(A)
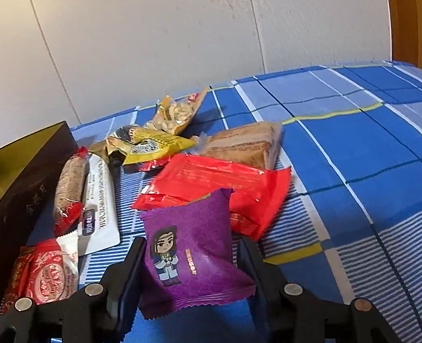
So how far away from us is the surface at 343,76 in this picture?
around 34cm
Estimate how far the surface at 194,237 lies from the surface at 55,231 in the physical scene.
around 16cm
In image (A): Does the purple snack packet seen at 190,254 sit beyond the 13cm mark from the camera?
no
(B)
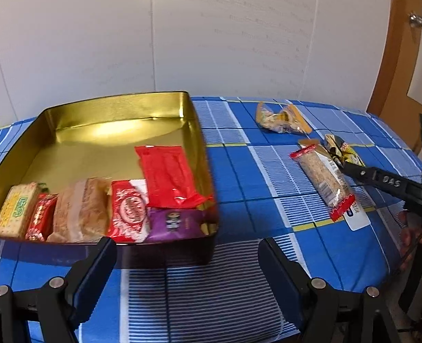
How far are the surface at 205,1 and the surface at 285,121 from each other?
around 30cm
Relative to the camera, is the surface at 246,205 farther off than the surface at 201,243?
yes
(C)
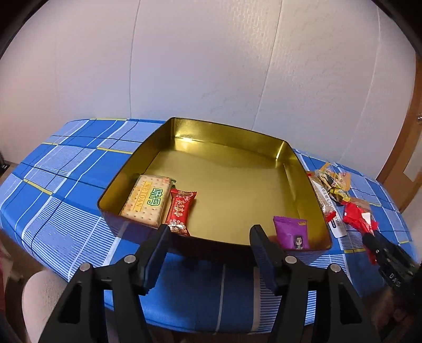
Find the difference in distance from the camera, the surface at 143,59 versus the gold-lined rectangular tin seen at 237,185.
around 5cm
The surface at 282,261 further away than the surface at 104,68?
no
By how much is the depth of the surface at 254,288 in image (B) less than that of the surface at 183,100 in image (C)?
25cm
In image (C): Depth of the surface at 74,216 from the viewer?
around 17cm
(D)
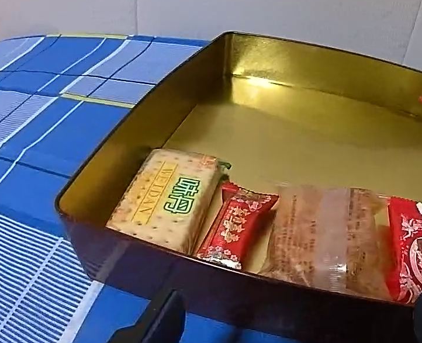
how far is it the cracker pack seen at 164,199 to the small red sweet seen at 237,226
around 5cm
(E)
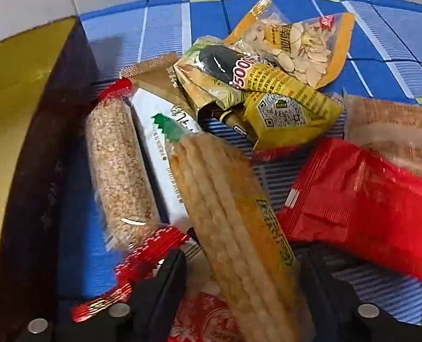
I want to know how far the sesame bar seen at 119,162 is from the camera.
around 14cm
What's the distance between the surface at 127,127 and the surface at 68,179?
around 5cm
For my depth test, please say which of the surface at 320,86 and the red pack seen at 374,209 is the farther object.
the surface at 320,86
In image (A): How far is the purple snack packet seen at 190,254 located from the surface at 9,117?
around 57cm
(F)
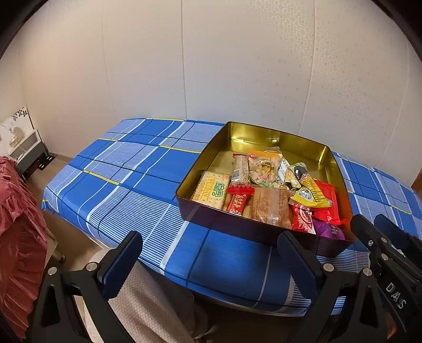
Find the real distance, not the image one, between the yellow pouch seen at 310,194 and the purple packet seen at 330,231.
around 7cm
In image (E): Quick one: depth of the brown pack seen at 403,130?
around 14cm
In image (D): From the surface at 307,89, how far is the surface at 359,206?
around 20cm
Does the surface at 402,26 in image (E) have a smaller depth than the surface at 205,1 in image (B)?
yes
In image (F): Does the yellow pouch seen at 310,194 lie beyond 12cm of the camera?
yes
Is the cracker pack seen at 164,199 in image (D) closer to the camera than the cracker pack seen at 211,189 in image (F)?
yes
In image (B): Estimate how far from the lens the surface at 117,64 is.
around 38cm
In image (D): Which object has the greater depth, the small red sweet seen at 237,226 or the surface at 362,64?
the surface at 362,64
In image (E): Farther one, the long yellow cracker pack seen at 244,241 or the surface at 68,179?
the surface at 68,179
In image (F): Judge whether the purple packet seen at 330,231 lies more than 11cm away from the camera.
yes
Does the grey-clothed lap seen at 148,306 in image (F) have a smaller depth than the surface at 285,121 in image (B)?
yes
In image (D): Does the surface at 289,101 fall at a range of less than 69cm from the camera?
yes
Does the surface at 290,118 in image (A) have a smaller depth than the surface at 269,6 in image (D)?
yes
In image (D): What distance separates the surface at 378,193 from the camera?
around 24cm
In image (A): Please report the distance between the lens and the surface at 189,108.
around 28cm
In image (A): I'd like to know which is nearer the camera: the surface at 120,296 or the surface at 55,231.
the surface at 120,296
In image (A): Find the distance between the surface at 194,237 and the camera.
around 10cm
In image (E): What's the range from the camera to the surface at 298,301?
around 10cm
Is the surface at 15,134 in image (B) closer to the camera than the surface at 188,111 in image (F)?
yes
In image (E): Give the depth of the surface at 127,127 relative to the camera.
around 15cm
